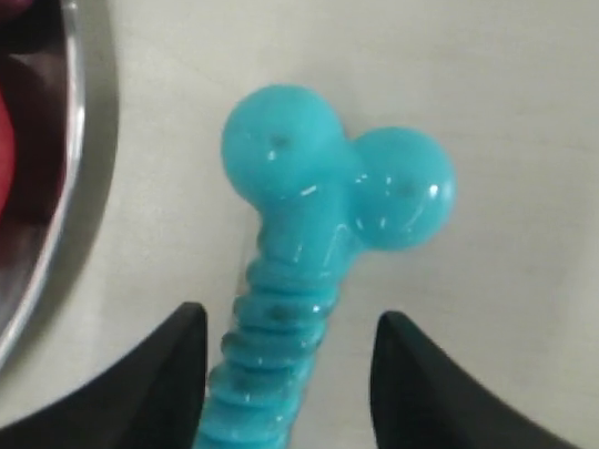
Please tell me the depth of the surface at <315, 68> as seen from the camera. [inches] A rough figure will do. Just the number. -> 6
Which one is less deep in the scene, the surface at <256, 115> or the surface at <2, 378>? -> surface at <256, 115>
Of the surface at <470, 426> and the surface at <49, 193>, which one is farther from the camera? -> surface at <49, 193>
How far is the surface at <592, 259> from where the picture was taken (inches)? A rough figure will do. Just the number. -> 7
